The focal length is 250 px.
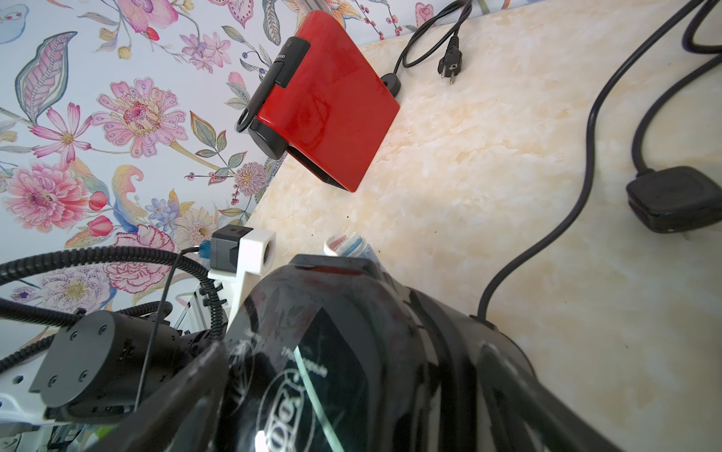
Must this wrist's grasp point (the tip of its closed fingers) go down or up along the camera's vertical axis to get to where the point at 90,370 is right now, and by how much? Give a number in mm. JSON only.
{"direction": "down", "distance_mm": 42}

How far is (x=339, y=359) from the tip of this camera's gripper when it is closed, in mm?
22

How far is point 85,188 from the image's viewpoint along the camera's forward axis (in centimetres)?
51.5

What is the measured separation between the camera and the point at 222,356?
0.091 m

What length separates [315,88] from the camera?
374 mm

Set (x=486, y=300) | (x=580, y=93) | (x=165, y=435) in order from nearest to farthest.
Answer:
(x=165, y=435)
(x=486, y=300)
(x=580, y=93)

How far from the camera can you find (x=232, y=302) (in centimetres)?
21.4

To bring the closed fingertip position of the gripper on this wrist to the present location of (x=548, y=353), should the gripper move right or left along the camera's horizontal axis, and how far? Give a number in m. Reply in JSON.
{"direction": "right", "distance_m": 0.171}

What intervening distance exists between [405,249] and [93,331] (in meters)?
0.309

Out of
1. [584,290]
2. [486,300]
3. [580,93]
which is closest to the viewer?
[584,290]

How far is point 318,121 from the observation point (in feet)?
1.275

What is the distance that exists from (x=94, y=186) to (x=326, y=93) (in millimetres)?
527

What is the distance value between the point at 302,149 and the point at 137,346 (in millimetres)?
285

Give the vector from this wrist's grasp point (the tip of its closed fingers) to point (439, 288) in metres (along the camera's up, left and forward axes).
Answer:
(-0.028, -0.102, 0.203)

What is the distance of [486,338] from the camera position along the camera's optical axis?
0.131 meters

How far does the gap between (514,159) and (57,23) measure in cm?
76.1

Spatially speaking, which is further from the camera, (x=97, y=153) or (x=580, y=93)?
(x=97, y=153)

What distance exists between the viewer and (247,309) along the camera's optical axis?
0.109 meters

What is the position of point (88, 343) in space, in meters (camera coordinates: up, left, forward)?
(-0.082, 0.183, 0.175)

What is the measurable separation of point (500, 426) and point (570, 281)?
208 millimetres

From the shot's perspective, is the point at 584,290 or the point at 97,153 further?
the point at 97,153

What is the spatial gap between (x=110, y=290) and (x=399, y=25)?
34.93 inches

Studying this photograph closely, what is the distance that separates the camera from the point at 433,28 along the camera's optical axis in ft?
1.692

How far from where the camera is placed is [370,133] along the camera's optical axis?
0.447m

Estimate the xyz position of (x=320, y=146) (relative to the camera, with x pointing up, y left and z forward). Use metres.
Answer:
(0.103, 0.051, 0.400)

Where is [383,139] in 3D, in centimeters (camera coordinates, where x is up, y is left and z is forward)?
(13.3, -5.7, 46.6)

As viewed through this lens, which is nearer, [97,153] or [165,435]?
[165,435]
